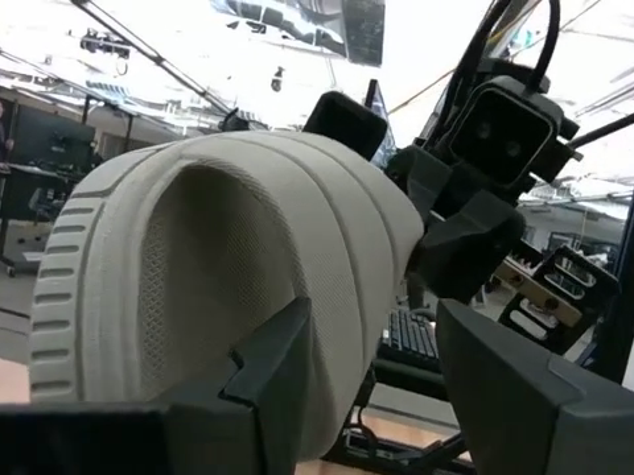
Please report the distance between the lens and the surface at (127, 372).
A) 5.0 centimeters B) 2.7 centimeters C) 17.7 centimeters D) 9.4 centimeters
D) 9.4 centimeters
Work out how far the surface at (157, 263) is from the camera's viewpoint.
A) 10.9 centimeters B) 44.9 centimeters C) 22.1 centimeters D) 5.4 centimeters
A) 10.9 centimeters
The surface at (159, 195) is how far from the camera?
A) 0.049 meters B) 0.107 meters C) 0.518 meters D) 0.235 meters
B) 0.107 meters
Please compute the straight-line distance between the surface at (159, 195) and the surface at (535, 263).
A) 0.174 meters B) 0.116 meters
A) 0.174 meters
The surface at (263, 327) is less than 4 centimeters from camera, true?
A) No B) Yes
A) No
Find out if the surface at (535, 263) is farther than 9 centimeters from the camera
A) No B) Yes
B) Yes
